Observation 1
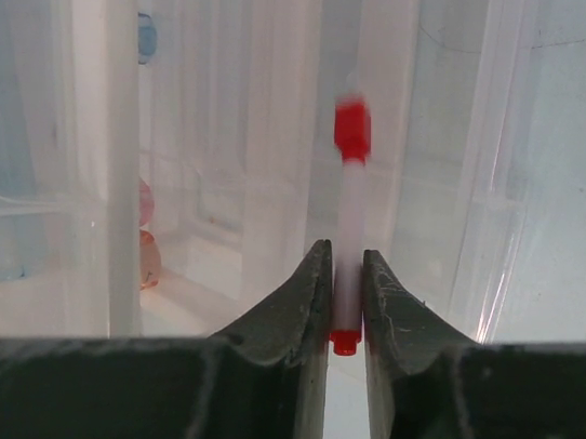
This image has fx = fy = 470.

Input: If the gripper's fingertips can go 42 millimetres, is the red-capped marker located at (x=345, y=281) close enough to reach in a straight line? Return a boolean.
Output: True
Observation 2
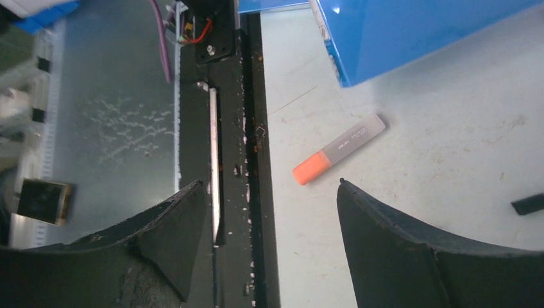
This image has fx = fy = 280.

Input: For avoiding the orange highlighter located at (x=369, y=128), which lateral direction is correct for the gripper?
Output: Left.
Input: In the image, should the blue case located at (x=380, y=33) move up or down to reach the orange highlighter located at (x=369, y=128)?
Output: Down.
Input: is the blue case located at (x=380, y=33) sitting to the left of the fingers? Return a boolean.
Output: False
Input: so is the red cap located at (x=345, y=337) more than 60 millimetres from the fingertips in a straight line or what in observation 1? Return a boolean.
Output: False
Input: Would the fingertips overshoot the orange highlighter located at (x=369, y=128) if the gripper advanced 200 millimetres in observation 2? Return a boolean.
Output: True
